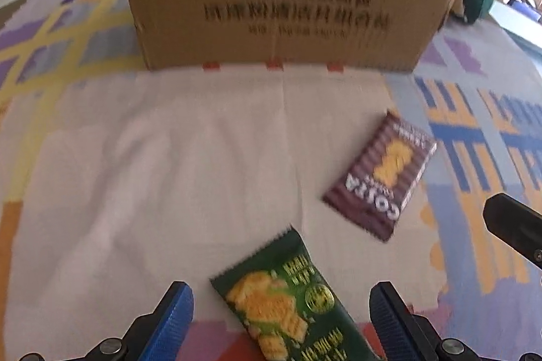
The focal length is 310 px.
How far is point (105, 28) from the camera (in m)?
0.243
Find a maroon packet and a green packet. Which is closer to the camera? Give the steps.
Maroon packet: pixel (371, 195), depth: about 17.5 cm
Green packet: pixel (285, 305), depth: about 14.2 cm
Comparison: 14.2 < 17.5
Closer to the camera: green packet
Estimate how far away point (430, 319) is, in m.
0.154
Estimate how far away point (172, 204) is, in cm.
16.9
